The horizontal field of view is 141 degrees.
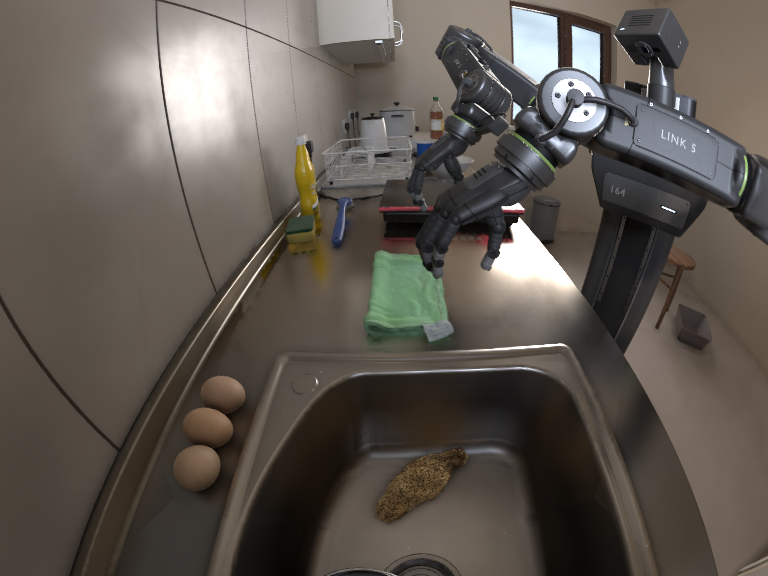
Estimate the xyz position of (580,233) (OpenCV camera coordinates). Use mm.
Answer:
(1892, -525, 2558)

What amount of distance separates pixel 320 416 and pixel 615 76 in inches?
126.66

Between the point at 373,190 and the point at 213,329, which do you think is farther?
the point at 373,190

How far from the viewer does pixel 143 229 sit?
0.294 metres

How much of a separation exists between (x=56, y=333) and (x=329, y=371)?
1.030 ft

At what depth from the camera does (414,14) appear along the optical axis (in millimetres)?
1672

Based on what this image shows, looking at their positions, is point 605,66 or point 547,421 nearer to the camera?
point 547,421

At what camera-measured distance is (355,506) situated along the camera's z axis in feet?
1.260

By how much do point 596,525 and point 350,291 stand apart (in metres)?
0.485

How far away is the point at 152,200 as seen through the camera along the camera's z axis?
30.5 cm

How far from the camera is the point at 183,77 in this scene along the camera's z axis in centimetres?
31.6

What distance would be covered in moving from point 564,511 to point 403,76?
2.526 meters

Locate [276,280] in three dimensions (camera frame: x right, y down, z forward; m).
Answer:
(-0.202, -0.014, 0.562)

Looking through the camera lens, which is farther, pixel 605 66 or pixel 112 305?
pixel 605 66

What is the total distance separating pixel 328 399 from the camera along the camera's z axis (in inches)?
14.00

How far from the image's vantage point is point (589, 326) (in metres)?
0.405

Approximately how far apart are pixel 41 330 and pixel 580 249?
293.6 centimetres

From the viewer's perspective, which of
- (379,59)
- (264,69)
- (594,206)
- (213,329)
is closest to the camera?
(213,329)

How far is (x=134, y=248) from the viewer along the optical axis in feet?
0.918

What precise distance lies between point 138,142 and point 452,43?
57.7 centimetres

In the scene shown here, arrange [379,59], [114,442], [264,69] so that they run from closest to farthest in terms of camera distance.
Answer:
[114,442] → [264,69] → [379,59]

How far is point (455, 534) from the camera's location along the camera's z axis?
1.103 feet

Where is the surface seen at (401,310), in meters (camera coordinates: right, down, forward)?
(0.026, 0.033, 0.454)
